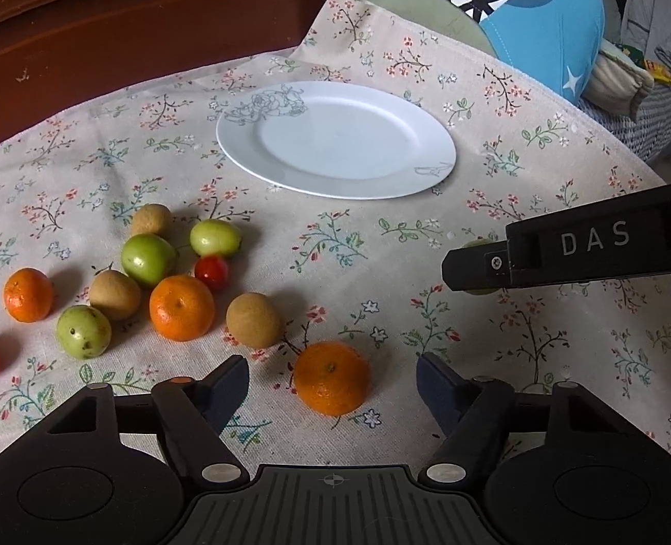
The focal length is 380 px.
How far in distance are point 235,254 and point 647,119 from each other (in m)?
0.907

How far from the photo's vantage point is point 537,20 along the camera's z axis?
0.244 meters

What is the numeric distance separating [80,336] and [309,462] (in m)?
0.119

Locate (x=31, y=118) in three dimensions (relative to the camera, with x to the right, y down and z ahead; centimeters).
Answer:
(-31.9, -16.1, 28.4)

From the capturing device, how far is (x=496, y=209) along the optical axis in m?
0.286

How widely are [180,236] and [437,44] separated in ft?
0.996

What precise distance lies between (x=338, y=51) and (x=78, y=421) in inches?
18.59

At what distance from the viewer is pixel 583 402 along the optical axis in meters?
0.079

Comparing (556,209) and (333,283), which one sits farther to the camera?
(556,209)

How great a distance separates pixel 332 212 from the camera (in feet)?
0.829

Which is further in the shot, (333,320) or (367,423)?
(333,320)

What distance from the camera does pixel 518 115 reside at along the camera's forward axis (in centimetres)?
30.1

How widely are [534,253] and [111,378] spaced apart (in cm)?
19.1

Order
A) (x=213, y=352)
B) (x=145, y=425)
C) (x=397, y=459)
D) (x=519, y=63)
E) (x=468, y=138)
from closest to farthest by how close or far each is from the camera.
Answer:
1. (x=145, y=425)
2. (x=397, y=459)
3. (x=213, y=352)
4. (x=519, y=63)
5. (x=468, y=138)

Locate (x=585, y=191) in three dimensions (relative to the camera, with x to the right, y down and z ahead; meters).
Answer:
(0.230, -0.074, 0.294)

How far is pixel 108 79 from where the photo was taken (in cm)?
31.9

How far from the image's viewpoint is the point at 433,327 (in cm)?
20.6

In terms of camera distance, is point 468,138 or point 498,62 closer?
point 498,62

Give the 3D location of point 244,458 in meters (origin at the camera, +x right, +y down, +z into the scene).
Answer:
(-0.039, 0.080, 0.148)

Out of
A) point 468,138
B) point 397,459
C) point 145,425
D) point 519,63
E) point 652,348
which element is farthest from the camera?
point 468,138

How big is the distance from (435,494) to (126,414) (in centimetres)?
7.6

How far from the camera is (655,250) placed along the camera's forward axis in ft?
0.216

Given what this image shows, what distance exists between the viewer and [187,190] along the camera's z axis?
0.856 feet
